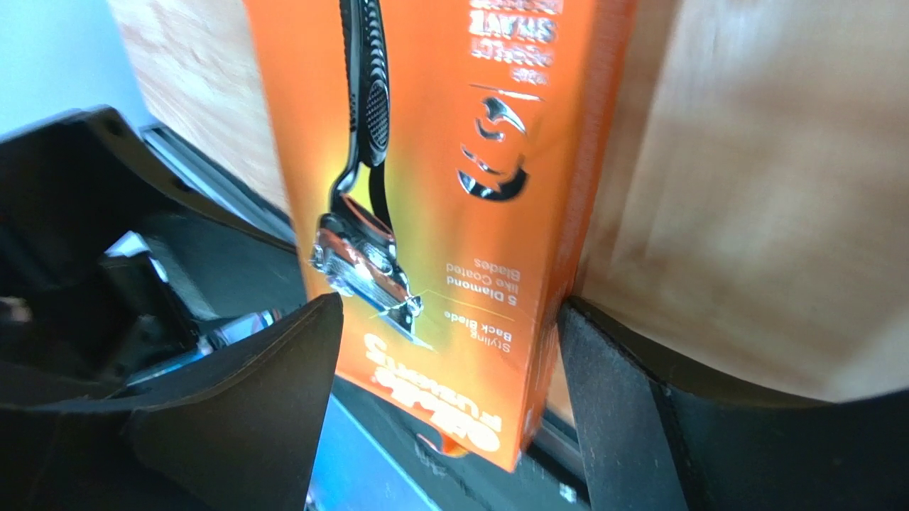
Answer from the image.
(1) In this image, how far are the gripper's fingertips from the orange box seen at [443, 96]?
A. 0.067 meters
B. 0.033 meters
Solution: A
